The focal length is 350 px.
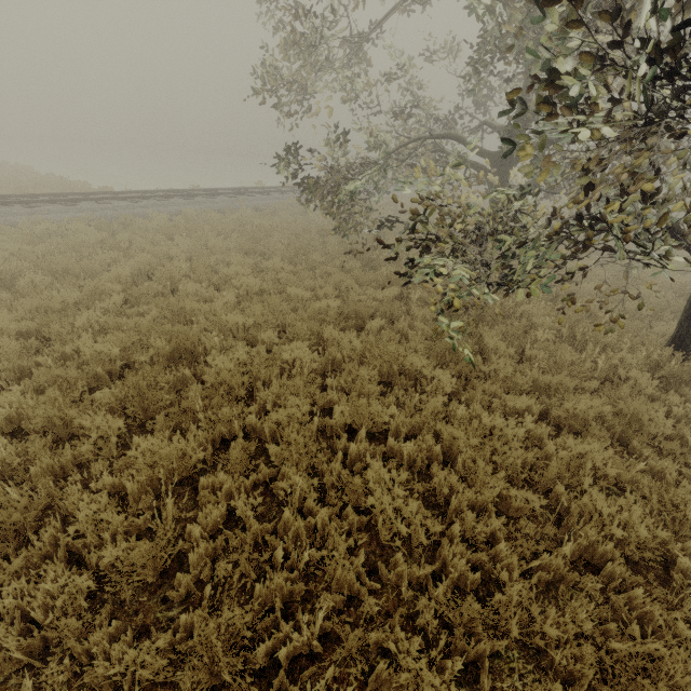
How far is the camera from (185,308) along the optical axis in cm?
704

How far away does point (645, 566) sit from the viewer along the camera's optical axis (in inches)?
145

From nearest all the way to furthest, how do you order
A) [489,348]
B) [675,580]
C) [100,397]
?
[675,580]
[100,397]
[489,348]

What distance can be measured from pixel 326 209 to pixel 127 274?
18.3 ft

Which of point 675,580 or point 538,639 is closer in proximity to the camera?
point 538,639

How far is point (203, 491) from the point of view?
146 inches

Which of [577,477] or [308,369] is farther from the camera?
[308,369]

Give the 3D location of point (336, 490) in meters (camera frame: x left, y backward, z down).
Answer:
(0.11, -4.07, 1.71)

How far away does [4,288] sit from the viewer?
7.99 meters

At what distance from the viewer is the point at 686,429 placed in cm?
551

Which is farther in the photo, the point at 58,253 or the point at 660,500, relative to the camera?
the point at 58,253

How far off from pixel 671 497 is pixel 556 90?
4.54 metres

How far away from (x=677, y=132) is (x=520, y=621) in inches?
174

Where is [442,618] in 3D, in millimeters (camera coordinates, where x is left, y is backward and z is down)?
(-879, -3143, 2480)

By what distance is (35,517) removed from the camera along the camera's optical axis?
143 inches

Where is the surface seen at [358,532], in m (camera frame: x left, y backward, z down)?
(-0.14, -3.66, 1.99)

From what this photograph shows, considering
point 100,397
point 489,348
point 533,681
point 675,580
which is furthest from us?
point 489,348

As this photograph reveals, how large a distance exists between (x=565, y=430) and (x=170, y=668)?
5.33 meters

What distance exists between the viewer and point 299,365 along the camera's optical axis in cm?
604

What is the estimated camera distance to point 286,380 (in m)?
5.45
